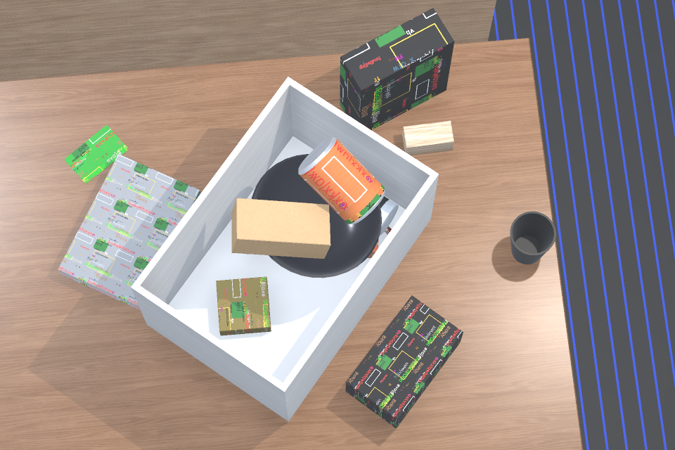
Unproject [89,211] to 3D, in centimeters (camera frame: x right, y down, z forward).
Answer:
(-37.6, -2.0, 267.6)

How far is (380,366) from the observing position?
2.565 meters

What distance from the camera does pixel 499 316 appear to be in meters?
2.658

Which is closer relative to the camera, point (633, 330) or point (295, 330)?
point (295, 330)

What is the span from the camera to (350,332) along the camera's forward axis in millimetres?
2640

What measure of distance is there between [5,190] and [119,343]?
11.92 inches

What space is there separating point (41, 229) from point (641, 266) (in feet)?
4.646

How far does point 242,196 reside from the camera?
8.769 ft

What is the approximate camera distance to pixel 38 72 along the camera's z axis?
3364mm

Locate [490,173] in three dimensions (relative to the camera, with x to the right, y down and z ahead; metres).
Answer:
(0.236, -0.080, 2.723)

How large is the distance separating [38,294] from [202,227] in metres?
0.293

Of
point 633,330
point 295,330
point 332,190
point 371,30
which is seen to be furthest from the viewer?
point 633,330

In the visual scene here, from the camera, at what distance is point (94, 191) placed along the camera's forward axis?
2713 mm

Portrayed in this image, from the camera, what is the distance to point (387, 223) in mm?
2643

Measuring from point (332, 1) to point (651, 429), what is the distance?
1086mm

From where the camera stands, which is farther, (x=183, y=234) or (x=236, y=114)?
(x=236, y=114)

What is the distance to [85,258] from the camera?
2.655m

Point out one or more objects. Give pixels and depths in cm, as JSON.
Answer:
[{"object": "block", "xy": [428, 138], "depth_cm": 269.6}, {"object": "can", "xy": [342, 181], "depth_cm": 247.7}]
